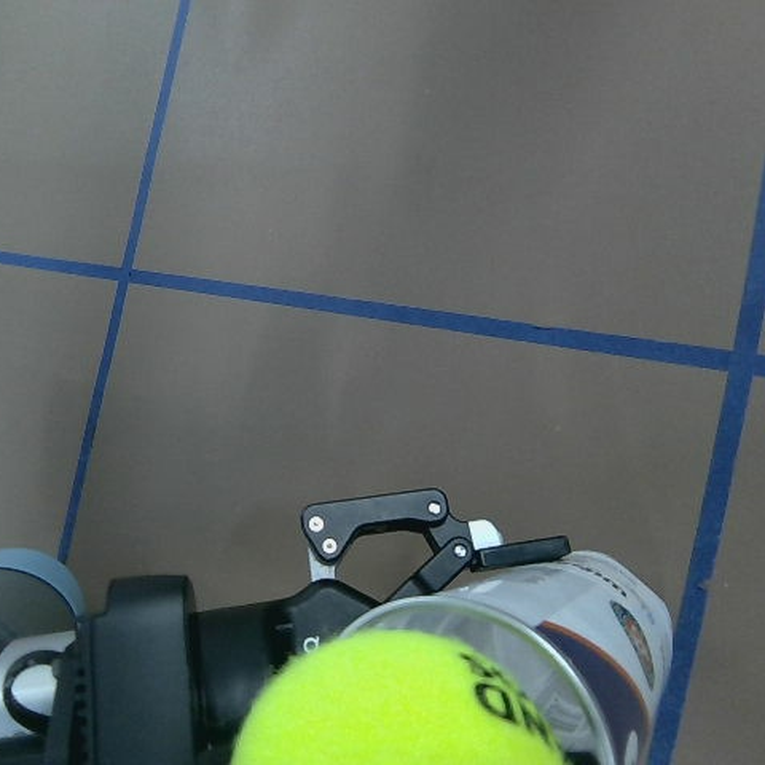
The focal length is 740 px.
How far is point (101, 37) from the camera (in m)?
0.582
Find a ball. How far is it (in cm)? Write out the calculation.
Pixel: (381, 697)
Edge pixels: (258, 697), (526, 697)
Size in pixels = 526 - 258 = 268 px
Real size ≈ 4.5 cm
Distance from the camera = focal length · real size / size in pixels = 740 · 4.5 / 268 = 12.4 cm
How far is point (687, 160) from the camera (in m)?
0.363
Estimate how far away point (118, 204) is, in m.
0.551
